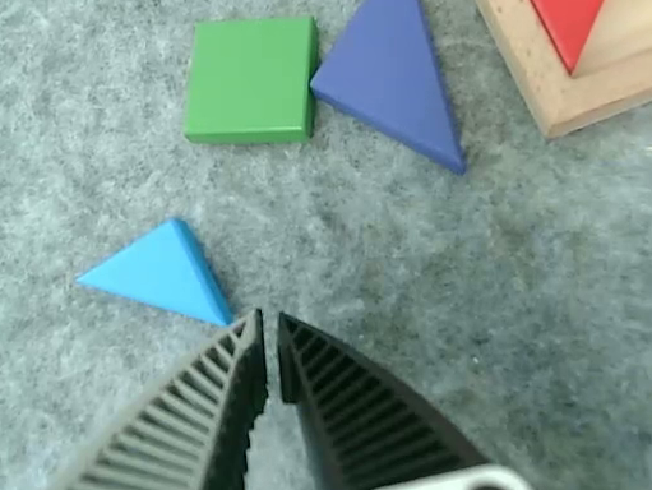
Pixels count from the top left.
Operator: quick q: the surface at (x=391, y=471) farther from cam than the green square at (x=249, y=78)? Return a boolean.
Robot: false
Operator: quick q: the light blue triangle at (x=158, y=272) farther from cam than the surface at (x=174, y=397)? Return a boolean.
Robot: true
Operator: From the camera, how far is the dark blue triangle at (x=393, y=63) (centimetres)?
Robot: 15.5 cm
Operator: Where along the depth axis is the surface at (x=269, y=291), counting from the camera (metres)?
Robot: 0.153 m
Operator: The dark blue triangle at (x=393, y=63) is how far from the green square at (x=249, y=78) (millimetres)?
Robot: 40 mm
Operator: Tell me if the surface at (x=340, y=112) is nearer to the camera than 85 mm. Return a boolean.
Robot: false
